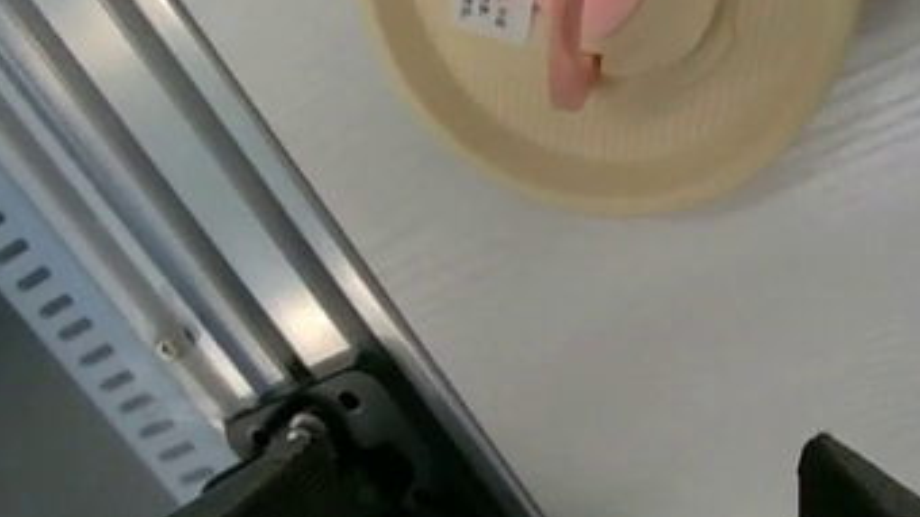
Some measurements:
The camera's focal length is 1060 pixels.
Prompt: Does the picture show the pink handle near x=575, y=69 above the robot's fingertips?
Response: Yes.

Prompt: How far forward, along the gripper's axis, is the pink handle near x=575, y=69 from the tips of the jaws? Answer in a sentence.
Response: The fingertips would draw even with the pink handle near x=575, y=69 after a forward move of 9.7 cm.

